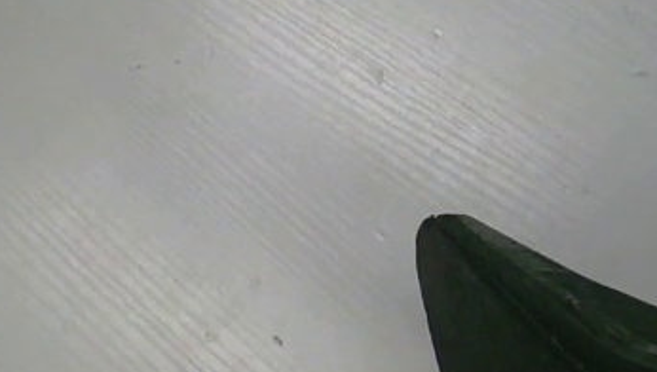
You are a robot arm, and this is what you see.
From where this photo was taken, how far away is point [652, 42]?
approx. 313 mm
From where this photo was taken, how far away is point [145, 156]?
approx. 333 mm
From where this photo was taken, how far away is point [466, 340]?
approx. 133 mm
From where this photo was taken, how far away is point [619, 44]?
approx. 314 mm
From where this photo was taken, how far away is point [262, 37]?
approx. 331 mm
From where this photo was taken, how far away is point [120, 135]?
approx. 336 mm
